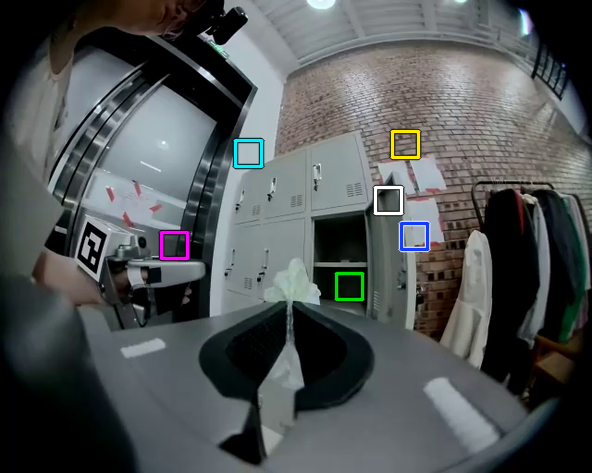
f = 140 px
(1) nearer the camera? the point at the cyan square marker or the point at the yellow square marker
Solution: the point at the yellow square marker
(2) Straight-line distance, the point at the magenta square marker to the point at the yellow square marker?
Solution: approx. 188.2 centimeters
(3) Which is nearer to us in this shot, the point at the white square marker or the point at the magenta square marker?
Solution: the point at the white square marker
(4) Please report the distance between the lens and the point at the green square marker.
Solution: approx. 81.4 centimeters
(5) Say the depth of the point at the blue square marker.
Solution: approx. 72.8 centimeters
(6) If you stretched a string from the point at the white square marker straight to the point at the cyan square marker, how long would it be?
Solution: approx. 125.1 centimeters
